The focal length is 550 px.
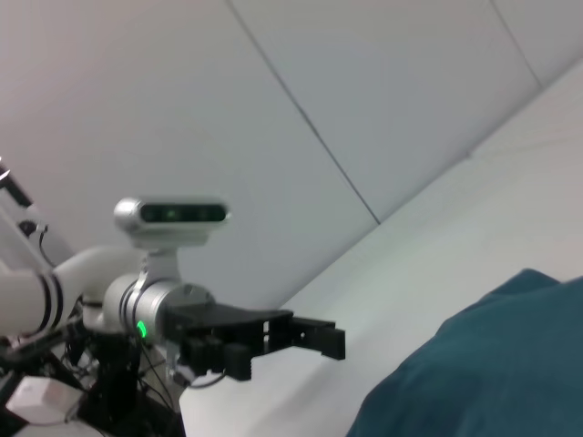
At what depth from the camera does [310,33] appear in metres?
0.869

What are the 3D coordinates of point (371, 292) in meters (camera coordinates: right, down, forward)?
(0.092, 0.089, 0.687)

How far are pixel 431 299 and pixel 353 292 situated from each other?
0.559 ft

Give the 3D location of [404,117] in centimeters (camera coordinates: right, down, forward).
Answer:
(17.7, -17.1, 91.4)

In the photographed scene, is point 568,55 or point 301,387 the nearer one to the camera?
point 301,387

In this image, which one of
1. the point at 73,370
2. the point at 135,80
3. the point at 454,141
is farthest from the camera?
the point at 73,370

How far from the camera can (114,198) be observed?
0.812 metres

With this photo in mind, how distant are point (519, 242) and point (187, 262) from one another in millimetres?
491

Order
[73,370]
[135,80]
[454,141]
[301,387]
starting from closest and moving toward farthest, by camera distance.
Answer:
[301,387] → [135,80] → [454,141] → [73,370]

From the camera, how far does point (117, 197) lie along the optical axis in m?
0.812

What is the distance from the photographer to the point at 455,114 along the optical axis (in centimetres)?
93.4

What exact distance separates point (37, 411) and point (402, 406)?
161.9 centimetres

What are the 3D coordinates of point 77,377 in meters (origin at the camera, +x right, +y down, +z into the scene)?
(-0.675, 0.482, 1.718)

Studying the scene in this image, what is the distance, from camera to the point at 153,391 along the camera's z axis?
1.773 meters

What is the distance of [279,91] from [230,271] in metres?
0.293

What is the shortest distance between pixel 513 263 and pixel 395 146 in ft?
1.412

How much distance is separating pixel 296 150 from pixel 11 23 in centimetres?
43.8

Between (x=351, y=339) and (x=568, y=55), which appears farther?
(x=568, y=55)

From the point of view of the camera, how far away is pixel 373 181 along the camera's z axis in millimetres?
910

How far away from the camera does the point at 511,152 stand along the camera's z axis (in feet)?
2.607

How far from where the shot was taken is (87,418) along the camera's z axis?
1747mm

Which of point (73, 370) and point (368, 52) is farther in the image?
point (73, 370)

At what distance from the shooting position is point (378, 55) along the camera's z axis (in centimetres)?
89.7
